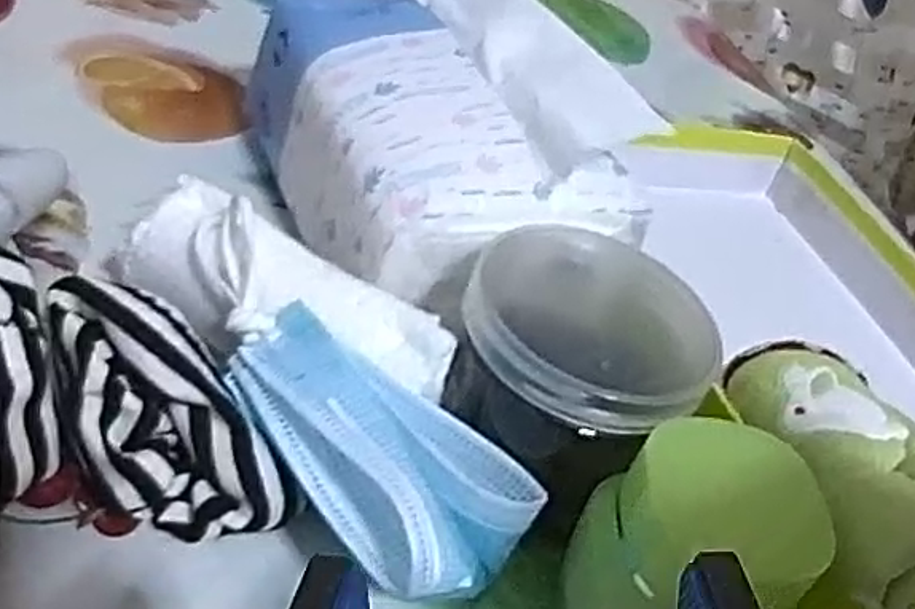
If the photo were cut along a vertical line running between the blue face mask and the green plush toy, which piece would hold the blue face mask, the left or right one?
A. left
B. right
A.
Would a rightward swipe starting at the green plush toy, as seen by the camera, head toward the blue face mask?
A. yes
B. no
B.
